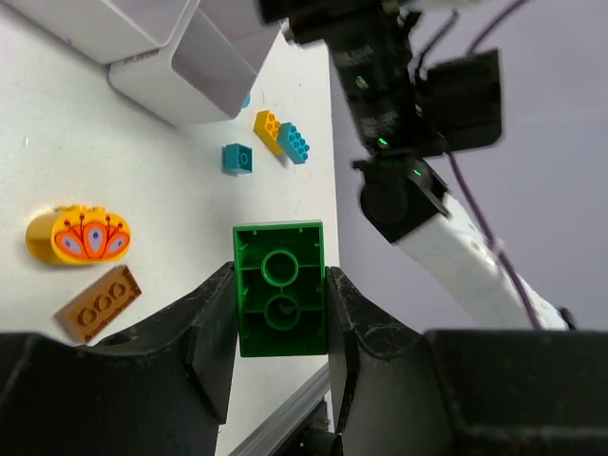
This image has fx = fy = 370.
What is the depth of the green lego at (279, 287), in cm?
13.2
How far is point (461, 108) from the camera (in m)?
0.284
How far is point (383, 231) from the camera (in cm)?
34.4
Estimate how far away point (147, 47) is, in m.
0.283
